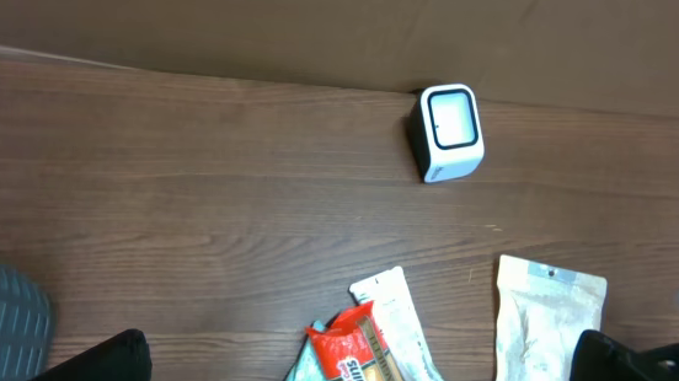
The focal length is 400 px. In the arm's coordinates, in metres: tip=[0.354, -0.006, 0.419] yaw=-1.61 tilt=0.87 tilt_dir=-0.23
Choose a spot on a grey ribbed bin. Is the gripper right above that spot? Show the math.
Grey ribbed bin: at (4, 304)
Where the gripper would land: (275, 369)
Offset right in the image ≈ -0.247 m
Offset up in the image ≈ 0.049 m
Image right, in the arm's axes = (cos(yaw), sin(yaw)) = (cos(-1.61), sin(-1.61)) = (-0.039, -0.999)
Image up, in the arm's axes = (-sin(yaw), cos(yaw)) = (0.999, -0.039)
Move = offset right × image right + offset up × image up = -0.247 × (-0.039, -0.999) + 0.049 × (0.999, -0.039) = (0.059, 0.245) m
Target = tip + move = (0.354, -0.006) + (0.059, 0.245) = (0.413, 0.239) m
Length of the move = √(0.059² + 0.245²) = 0.252 m
Lined up (within 0.02 m)? 0.252 ≥ 0.02, so no
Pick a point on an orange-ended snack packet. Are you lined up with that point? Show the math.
Orange-ended snack packet: at (351, 349)
Where the gripper would land: (275, 369)
Offset right in the image ≈ 0.082 m
Offset up in the image ≈ 0.021 m
Image right, in the arm's axes = (cos(yaw), sin(yaw)) = (cos(-1.61), sin(-1.61)) = (-0.039, -0.999)
Image up, in the arm's axes = (-sin(yaw), cos(yaw)) = (0.999, -0.039)
Move = offset right × image right + offset up × image up = 0.082 × (-0.039, -0.999) + 0.021 × (0.999, -0.039) = (0.018, -0.083) m
Target = tip + move = (0.354, -0.006) + (0.018, -0.083) = (0.372, -0.089) m
Length of the move = √(0.018² + (-0.083)²) = 0.085 m
Lined up (within 0.02 m)? 0.085 ≥ 0.02, so no
